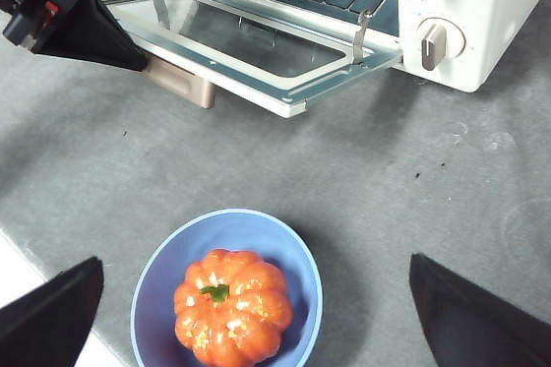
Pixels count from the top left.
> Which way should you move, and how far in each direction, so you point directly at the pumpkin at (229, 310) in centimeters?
1.7 centimetres to the left and 12.3 centimetres down.
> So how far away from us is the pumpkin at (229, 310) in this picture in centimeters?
29.1 centimetres.
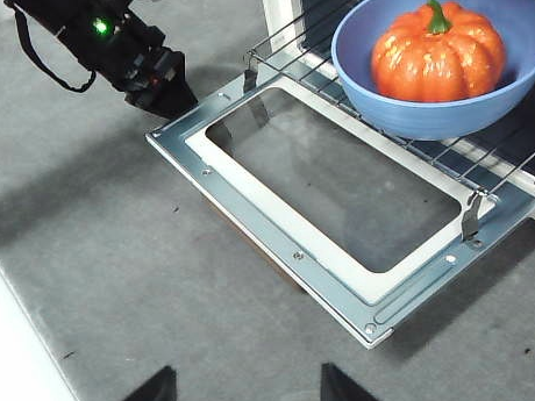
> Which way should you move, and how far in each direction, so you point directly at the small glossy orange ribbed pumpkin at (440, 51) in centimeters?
11.8 centimetres to the right and 7.2 centimetres up.
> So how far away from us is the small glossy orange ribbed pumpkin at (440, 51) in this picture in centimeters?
32.1 centimetres.
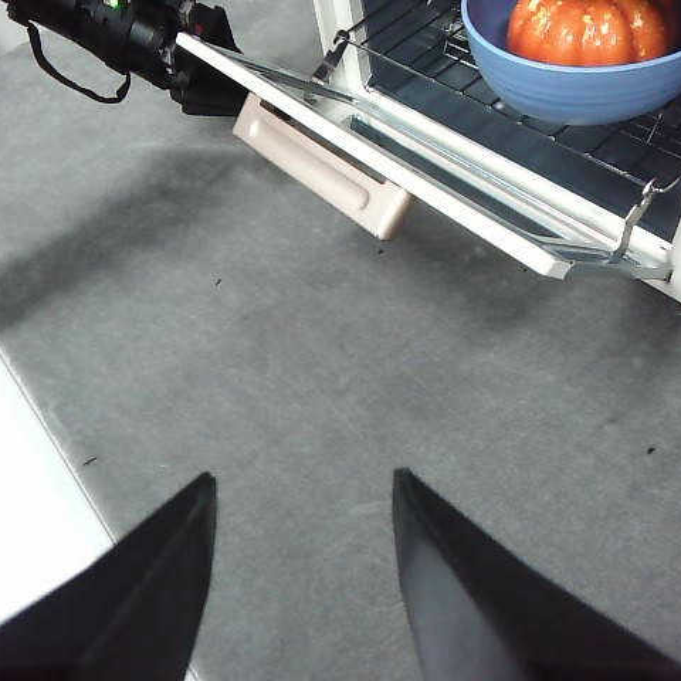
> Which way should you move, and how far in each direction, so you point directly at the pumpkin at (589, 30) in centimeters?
14.4 centimetres to the right and 10.0 centimetres up.
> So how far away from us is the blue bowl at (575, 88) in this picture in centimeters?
31.9 centimetres.
